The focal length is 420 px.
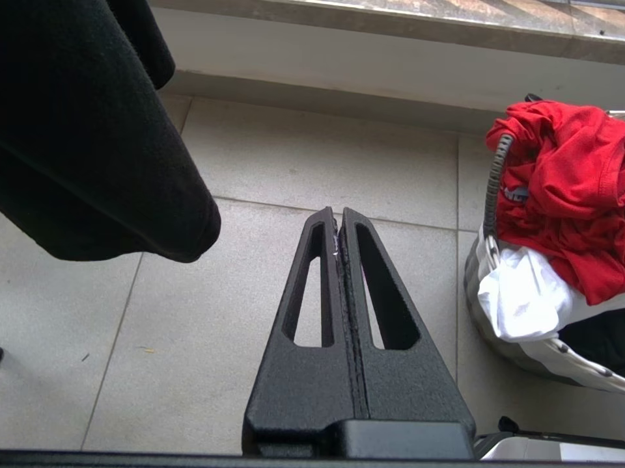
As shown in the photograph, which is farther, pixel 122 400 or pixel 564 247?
pixel 122 400

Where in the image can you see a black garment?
(45, 130)

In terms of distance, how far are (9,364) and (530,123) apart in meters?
0.870

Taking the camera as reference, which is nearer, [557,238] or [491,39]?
[557,238]

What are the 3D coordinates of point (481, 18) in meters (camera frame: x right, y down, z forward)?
(0.272, -0.348, 0.688)

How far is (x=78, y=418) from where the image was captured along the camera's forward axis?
682mm

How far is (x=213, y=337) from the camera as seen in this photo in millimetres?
745

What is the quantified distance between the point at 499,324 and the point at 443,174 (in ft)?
1.675

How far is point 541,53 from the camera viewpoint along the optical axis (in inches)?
28.08

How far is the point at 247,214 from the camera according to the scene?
84.0 centimetres

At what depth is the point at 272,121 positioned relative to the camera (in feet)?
3.029

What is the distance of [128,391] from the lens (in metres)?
0.702

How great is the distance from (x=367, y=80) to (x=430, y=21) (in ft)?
0.555

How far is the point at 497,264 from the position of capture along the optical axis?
0.479 metres

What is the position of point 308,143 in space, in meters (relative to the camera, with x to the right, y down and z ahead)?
(-0.010, -0.195, 0.908)

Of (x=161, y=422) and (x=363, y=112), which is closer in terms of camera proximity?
(x=161, y=422)

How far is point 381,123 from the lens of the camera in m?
0.933

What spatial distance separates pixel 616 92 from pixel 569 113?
1.467ft
